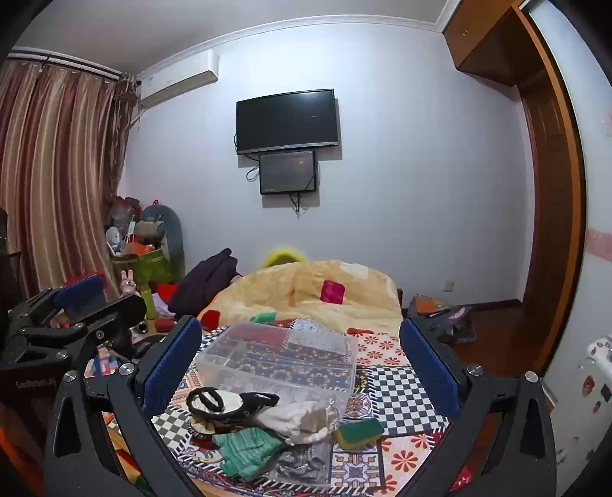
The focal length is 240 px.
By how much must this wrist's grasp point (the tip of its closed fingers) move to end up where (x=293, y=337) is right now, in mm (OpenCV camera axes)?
(-13, 139, 345)

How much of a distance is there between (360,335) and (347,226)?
1.078 metres

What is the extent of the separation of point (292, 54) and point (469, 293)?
241.3cm

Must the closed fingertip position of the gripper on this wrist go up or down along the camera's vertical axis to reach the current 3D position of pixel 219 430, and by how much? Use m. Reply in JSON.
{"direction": "down", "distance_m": 0.212}

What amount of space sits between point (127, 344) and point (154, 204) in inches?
60.08

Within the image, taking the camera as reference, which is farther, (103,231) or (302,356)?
(103,231)

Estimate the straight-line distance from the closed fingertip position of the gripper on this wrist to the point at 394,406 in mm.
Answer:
340

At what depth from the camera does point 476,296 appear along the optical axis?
1560 millimetres

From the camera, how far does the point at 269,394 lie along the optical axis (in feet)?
0.926

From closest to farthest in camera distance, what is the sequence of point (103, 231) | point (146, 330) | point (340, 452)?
point (340, 452), point (146, 330), point (103, 231)

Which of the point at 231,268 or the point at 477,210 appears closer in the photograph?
the point at 231,268

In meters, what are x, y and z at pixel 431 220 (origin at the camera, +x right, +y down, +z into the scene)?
(0.958, -0.242, 1.512)

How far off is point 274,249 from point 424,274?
116.3cm

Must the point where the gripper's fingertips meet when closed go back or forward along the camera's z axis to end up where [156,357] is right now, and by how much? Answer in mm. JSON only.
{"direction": "back", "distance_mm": 55}

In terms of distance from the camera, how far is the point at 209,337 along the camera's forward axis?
55.8cm

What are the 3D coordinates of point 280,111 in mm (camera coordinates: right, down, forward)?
(-128, -996, 1445)

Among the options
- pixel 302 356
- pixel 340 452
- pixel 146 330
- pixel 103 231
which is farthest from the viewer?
pixel 103 231

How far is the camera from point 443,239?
152.5 cm

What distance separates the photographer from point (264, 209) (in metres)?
1.710

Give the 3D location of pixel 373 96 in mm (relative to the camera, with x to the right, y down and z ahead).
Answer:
(541, -1139, 1377)

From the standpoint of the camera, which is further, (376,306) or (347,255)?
(347,255)

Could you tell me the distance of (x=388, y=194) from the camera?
60.28 inches

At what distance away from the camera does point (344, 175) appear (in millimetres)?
1557

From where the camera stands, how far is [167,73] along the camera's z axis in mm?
1432

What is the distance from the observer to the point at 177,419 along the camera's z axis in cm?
27.4

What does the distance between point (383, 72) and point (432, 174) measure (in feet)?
2.844

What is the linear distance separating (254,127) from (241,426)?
5.594 feet
